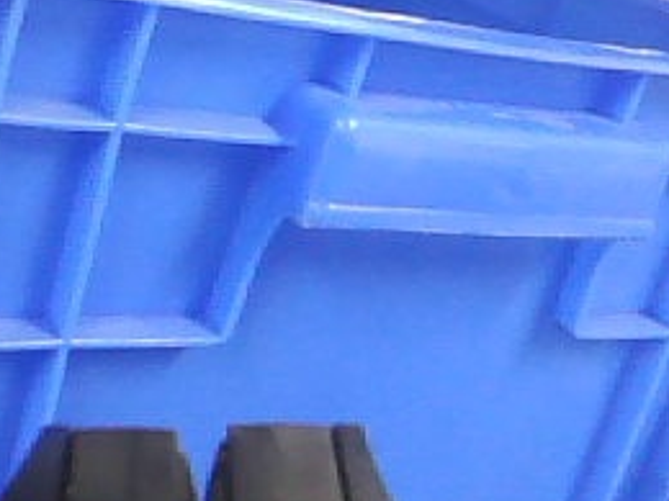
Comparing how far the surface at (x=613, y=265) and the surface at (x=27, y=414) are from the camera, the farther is the surface at (x=613, y=265).
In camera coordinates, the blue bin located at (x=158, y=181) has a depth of 267 mm.
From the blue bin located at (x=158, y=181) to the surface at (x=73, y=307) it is 33 mm.
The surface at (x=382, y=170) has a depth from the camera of 280 mm.
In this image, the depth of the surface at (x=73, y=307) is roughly 266 mm.
